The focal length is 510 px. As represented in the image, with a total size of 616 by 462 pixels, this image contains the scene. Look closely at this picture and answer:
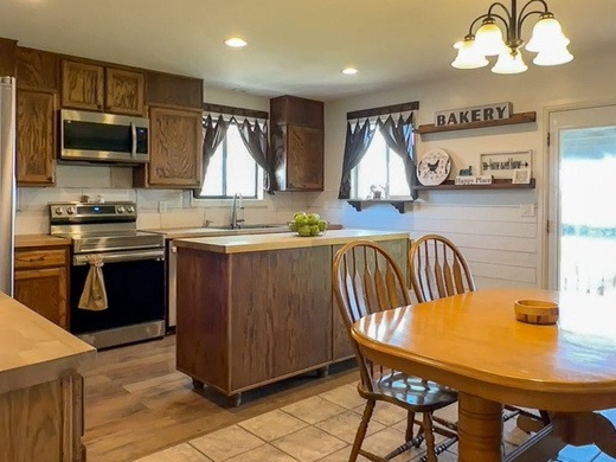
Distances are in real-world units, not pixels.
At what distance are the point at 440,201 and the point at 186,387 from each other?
2860 millimetres

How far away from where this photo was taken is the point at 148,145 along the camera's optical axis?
4.61 meters

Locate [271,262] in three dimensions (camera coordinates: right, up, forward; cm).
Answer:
(-21, -18, 309)

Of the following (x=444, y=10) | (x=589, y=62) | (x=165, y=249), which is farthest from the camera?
(x=165, y=249)

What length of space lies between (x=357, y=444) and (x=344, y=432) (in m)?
0.55

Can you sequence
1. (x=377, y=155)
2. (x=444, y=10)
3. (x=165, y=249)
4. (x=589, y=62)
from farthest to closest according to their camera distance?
1. (x=377, y=155)
2. (x=165, y=249)
3. (x=589, y=62)
4. (x=444, y=10)

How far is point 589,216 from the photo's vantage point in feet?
12.7

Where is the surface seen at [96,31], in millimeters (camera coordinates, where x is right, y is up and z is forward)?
(-1442, 1375, 3493)

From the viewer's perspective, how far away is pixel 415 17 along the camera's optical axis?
3.09m

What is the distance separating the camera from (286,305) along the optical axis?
3.18m

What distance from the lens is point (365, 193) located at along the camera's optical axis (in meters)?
5.58

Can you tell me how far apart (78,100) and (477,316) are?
368 centimetres

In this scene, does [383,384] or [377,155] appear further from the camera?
[377,155]

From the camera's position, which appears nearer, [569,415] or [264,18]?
[569,415]

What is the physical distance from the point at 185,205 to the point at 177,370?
85.5 inches

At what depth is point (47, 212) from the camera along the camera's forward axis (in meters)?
4.48

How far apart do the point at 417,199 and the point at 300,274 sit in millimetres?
2215

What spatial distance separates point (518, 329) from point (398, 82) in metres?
3.65

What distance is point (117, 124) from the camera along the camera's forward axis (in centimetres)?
441

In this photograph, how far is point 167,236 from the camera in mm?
4488

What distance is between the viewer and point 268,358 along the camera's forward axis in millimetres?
3127

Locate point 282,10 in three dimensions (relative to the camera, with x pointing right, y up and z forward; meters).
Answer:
(-0.15, 1.34, 3.02)

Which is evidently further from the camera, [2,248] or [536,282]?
[536,282]
